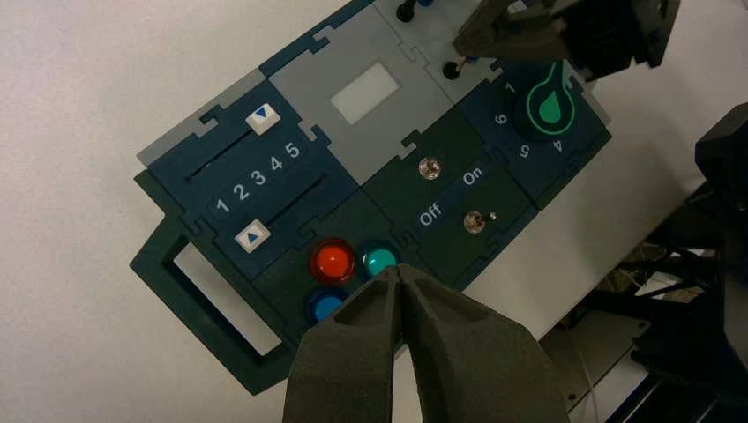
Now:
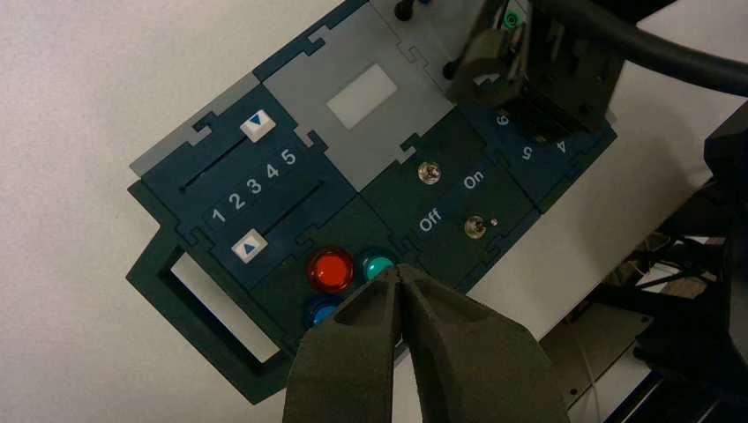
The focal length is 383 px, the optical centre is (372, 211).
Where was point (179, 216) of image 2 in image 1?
[184, 205]
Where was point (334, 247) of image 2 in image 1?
[336, 239]
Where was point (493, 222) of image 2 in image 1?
[492, 216]
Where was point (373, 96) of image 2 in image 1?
[375, 93]
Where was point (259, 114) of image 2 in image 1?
[265, 107]
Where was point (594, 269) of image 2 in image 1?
[590, 269]
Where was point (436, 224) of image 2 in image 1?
[436, 218]
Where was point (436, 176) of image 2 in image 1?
[436, 172]
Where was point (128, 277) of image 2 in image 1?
[132, 264]
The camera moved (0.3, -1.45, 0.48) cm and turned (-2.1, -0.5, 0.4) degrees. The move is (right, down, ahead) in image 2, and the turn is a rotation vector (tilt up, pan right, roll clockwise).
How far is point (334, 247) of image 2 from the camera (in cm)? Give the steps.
In image 1: (336, 239)
Lens distortion: small
Corrected for the turn = (336, 239) rotated by (2.1, 0.5, -0.4) degrees = (340, 225)
Parallax in y = 225 - 247 = -22 px
Pixels from centre = 225 - 211 = 14 px
Depth = (focal length * move down - pixels from centre * move ahead) / parallax = (383 * (-1.45) - 14 * 0.48) / (-22) = (-555.35 - 6.72) / (-22) = -562.07 / (-22) = 25.5 cm
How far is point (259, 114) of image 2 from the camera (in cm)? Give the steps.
In image 1: (265, 107)
Lens distortion: small
Corrected for the turn = (265, 107) rotated by (2.1, 0.5, -0.4) degrees = (267, 93)
Parallax in y = 93 - 114 = -21 px
Pixels from centre = 93 - 211 = -118 px
Depth = (focal length * move down - pixels from centre * move ahead) / parallax = (383 * (-1.45) - (-118) * 0.48) / (-21) = (-555.35 - (-56.64)) / (-21) = -498.71 / (-21) = 23.7 cm
